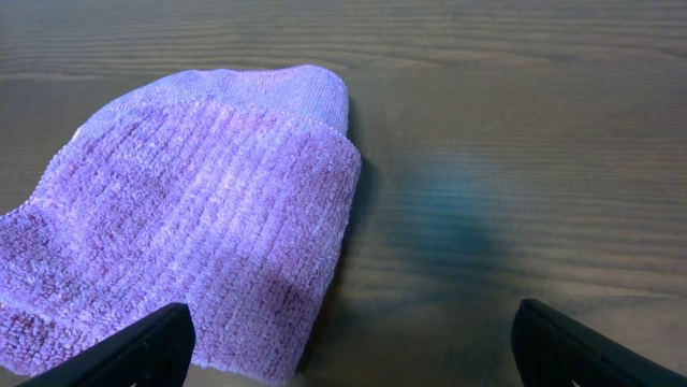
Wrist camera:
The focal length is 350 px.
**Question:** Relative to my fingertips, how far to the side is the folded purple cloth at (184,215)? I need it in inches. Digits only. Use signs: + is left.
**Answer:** 2.9

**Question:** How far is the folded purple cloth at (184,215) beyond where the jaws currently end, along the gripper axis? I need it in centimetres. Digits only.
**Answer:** 6.9

